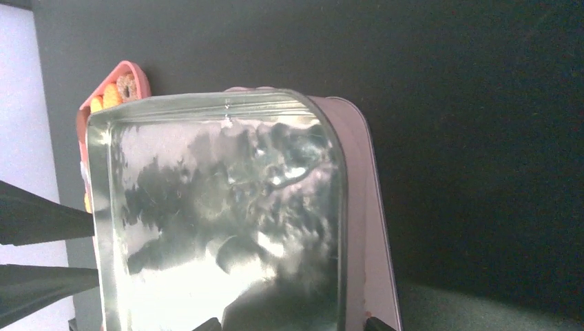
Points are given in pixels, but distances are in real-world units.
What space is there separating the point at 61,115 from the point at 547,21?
65.4 cm

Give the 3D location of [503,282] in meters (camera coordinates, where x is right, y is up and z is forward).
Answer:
(0.073, -0.039, 0.101)

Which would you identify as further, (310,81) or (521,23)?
(310,81)

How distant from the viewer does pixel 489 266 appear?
10.3 centimetres

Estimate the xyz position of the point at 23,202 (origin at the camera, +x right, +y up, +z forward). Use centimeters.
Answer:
(-16.6, -2.2, 18.5)

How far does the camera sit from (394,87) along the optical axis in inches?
4.73

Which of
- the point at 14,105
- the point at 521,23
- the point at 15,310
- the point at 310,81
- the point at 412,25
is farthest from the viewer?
the point at 14,105

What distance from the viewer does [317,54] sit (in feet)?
0.47

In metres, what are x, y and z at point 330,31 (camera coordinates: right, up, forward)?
(0.019, 0.063, 0.138)

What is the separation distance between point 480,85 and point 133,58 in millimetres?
300

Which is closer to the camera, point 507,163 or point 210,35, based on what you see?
point 507,163

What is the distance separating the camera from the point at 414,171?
0.386ft

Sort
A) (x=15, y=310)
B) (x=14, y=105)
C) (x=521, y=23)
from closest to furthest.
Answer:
(x=521, y=23)
(x=15, y=310)
(x=14, y=105)

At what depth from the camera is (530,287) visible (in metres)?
0.10

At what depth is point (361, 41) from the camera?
0.418 ft

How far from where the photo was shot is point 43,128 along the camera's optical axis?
0.65 m

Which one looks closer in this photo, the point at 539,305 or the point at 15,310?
the point at 539,305

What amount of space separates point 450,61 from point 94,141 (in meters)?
0.20

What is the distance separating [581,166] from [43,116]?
858 mm

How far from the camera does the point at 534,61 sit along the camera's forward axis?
0.295 feet

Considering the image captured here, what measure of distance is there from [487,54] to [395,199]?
0.201ft

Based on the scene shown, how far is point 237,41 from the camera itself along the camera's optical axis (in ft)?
0.60

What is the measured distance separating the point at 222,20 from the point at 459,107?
15.2 cm
